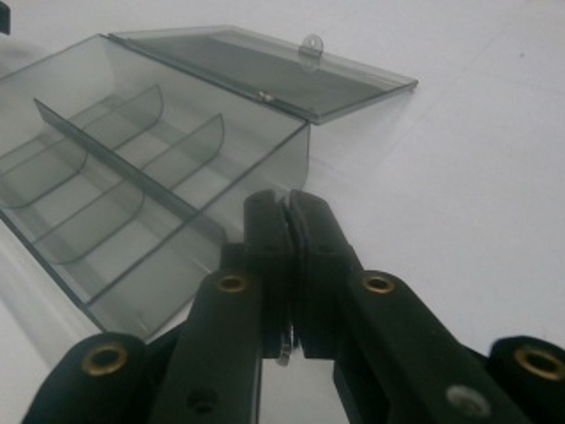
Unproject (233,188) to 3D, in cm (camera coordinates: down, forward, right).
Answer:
(-1.0, 15.3, -2.0)

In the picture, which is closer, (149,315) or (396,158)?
(149,315)

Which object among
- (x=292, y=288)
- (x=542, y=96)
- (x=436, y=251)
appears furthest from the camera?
(x=542, y=96)

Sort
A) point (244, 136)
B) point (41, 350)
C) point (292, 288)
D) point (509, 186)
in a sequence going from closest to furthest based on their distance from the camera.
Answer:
point (292, 288) → point (41, 350) → point (509, 186) → point (244, 136)

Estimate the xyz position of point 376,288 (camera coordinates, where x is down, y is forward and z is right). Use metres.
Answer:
(0.014, 0.072, 0.017)

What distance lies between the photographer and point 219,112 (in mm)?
231

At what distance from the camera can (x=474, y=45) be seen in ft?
1.016

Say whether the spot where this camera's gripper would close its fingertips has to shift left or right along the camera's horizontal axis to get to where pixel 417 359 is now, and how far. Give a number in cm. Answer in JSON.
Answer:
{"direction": "right", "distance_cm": 1.9}

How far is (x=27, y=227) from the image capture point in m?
0.197

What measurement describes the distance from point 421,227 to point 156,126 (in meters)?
0.176

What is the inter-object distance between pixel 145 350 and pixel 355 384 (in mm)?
36

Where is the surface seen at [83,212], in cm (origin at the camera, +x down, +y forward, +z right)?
(0.0, 20.4, -11.0)

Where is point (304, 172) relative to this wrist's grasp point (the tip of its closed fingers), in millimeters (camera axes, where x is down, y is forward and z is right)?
(-27, 91, 11)

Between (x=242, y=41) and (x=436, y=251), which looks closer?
(x=436, y=251)

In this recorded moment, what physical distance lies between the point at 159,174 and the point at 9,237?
0.087m

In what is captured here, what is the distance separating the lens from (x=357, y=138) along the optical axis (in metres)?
0.239

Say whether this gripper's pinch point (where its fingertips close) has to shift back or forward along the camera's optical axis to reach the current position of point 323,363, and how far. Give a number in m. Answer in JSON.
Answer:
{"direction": "forward", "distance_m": 0.037}

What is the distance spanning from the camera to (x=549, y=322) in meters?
0.161

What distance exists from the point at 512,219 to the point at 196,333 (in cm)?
18.5

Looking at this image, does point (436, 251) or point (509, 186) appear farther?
point (509, 186)

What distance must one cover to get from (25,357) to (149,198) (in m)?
0.095

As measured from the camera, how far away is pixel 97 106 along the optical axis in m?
0.272

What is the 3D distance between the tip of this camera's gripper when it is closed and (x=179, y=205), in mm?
107

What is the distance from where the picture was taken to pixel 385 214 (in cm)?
19.8

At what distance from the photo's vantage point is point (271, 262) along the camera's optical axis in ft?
0.262

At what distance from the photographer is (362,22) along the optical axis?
0.346 m

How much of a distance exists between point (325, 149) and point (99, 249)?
0.139 m
